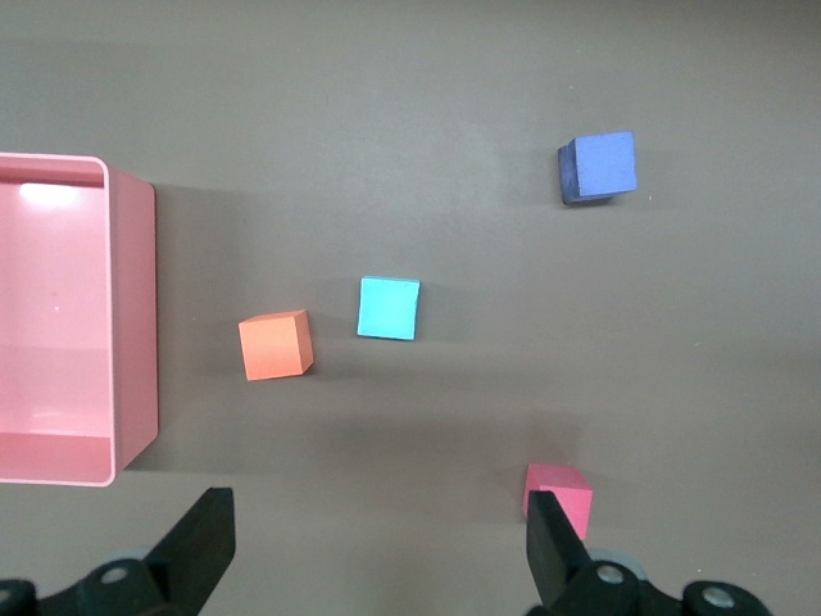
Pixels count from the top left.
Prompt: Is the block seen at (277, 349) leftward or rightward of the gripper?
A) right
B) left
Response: B

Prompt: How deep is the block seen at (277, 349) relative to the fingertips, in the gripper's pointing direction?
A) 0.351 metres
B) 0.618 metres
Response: A

